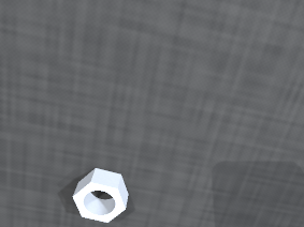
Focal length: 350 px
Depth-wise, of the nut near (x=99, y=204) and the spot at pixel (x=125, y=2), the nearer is the spot at pixel (x=125, y=2).
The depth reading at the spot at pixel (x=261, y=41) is 10 centimetres.
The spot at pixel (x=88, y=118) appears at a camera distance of 12 centimetres.
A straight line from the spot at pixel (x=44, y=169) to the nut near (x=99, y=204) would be 2 centimetres long.
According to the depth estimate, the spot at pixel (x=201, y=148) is 12 centimetres from the camera.
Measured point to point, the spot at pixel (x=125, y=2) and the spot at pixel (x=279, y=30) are 5 centimetres apart.
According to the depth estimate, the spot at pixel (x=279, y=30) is 10 centimetres from the camera.
